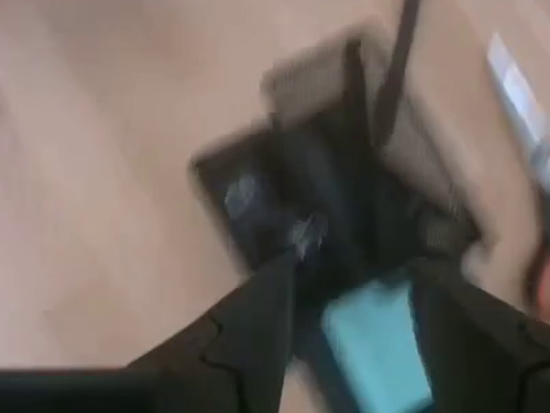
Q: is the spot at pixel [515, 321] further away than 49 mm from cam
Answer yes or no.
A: yes
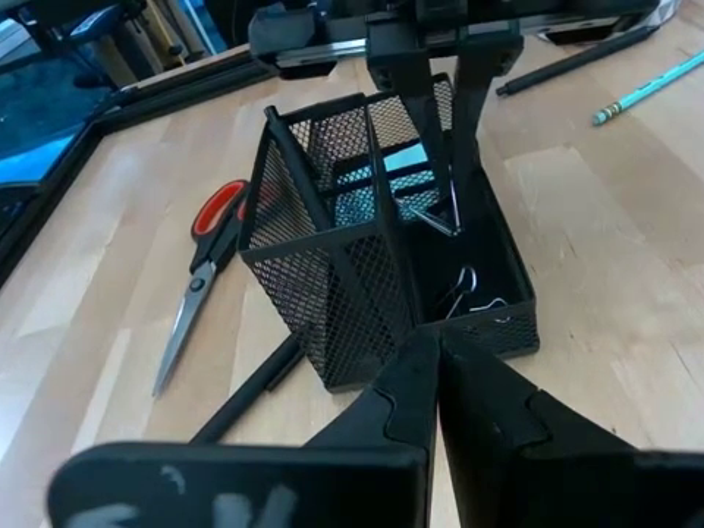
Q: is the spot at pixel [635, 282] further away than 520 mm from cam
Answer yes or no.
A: no
